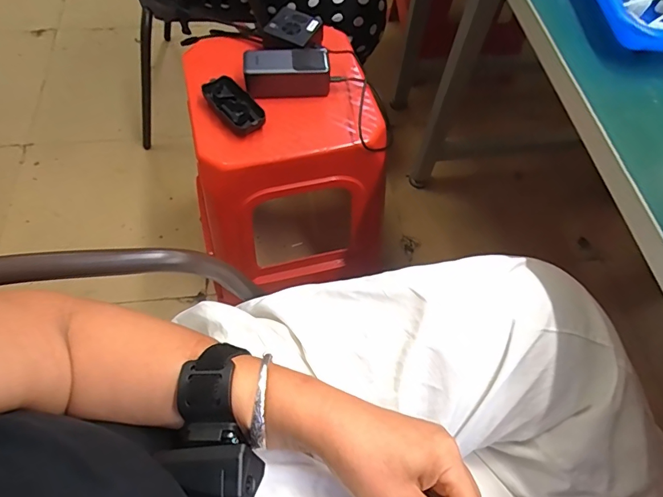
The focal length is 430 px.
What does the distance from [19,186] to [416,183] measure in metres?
1.123

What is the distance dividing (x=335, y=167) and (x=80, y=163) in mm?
932

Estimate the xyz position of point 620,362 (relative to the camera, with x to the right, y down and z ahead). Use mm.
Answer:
(249, 98, 371)

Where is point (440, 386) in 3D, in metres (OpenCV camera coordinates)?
(0.090, 0.114, 0.356)

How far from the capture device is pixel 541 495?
0.376 metres

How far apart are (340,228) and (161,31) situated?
3.575 feet

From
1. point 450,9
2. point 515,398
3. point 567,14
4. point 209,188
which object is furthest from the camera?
point 450,9

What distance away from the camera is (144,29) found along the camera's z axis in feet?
3.421

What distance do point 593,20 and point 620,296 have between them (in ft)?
2.897

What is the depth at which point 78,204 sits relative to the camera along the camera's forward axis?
123.0cm

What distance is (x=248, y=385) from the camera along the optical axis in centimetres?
28.0

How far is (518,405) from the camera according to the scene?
36.4 centimetres

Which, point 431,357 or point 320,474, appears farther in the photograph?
point 431,357

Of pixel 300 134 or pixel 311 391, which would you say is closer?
pixel 311 391

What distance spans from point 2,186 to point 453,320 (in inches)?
54.06

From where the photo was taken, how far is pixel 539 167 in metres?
1.246

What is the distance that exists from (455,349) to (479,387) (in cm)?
3.7

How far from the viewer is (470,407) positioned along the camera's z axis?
14.25 inches

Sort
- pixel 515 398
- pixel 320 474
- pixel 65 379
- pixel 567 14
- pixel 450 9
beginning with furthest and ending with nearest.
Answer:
pixel 450 9 > pixel 567 14 > pixel 515 398 > pixel 320 474 > pixel 65 379

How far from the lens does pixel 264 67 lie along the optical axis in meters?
0.671

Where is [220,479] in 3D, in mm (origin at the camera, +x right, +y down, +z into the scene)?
(-67, 139, 261)

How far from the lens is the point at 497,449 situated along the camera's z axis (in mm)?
392

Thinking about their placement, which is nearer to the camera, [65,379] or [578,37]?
[65,379]
